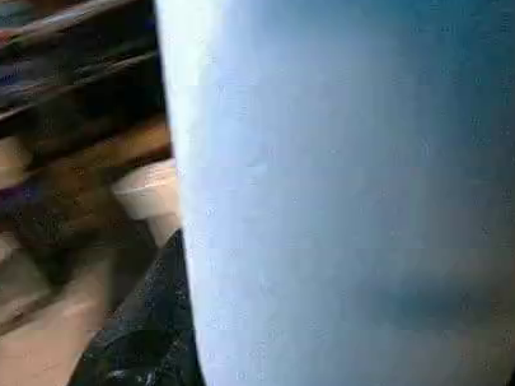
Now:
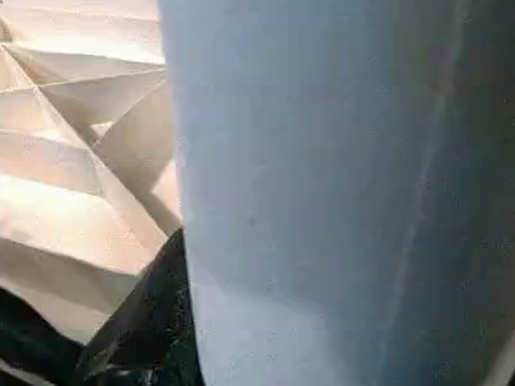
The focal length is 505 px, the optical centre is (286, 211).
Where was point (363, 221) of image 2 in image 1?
out of view
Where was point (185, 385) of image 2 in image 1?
on the gripper
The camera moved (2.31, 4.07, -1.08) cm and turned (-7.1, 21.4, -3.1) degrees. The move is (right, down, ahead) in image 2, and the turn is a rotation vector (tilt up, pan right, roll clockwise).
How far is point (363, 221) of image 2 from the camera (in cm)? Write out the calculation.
Match in image 1: out of view, so can't triangulate
Depth ≈ 4.9 cm
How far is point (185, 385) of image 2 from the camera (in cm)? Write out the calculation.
Match in image 1: it moves with the camera, so can't triangulate
Depth ≈ 6.8 cm
